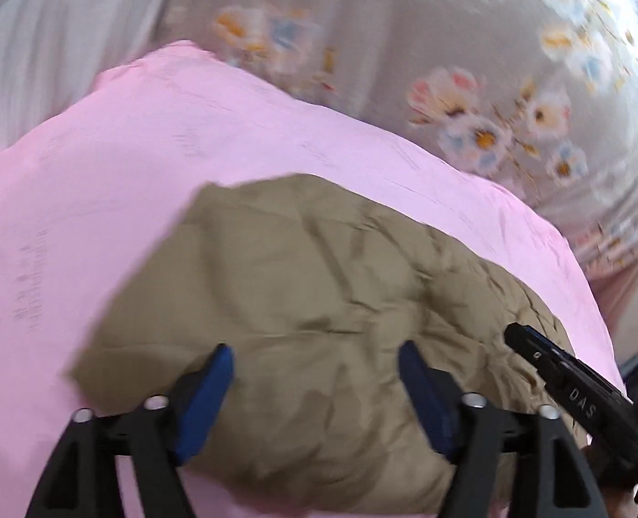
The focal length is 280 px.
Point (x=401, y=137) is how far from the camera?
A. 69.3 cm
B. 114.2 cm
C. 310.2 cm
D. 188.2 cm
A
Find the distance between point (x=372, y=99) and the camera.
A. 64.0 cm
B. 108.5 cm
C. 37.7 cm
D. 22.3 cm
A
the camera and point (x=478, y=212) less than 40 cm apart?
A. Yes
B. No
B
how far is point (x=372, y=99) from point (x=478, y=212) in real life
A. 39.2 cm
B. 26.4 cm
A
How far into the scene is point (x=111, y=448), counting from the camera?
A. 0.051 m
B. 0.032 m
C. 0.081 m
A
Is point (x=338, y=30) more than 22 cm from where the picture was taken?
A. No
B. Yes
B
